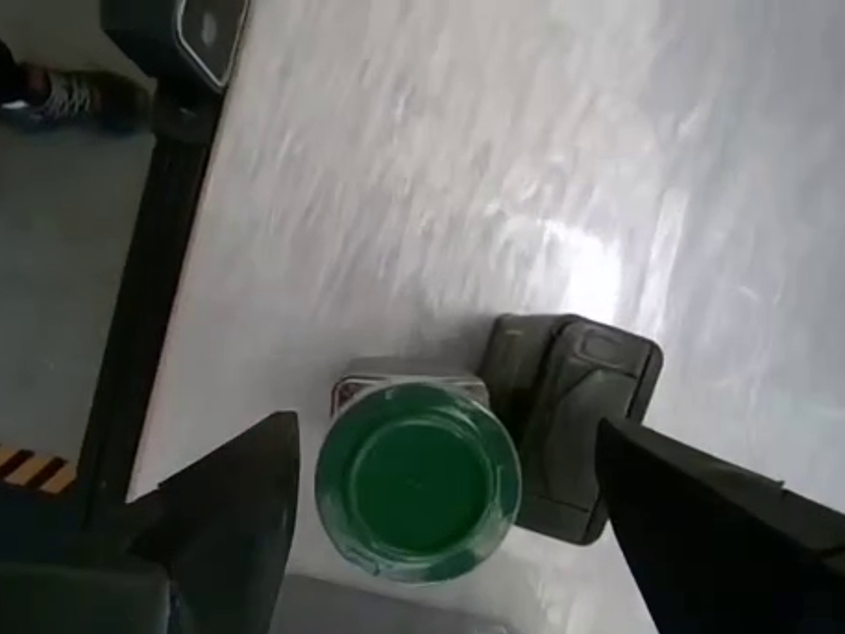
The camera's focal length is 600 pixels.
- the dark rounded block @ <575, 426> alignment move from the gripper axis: right 3.6 centimeters / down 2.1 centimeters
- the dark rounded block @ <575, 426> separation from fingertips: 5.9 centimeters
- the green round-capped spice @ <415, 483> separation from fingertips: 1.3 centimeters
